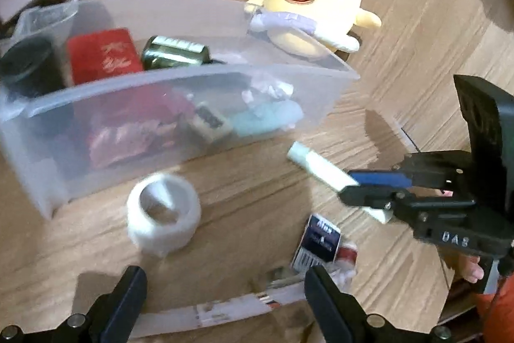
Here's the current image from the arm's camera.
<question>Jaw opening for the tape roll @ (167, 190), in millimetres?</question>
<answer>36</answer>
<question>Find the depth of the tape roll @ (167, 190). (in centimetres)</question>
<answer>13.6</answer>
